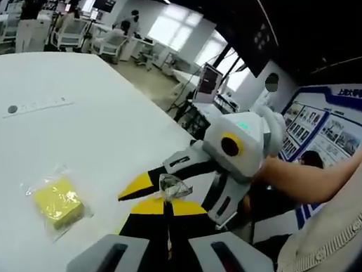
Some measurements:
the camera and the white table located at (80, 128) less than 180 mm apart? No
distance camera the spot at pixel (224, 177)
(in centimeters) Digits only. 17.2
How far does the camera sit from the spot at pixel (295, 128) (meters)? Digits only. 2.369
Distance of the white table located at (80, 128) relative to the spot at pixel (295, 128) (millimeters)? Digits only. 3324
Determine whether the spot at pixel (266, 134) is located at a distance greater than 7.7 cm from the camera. Yes
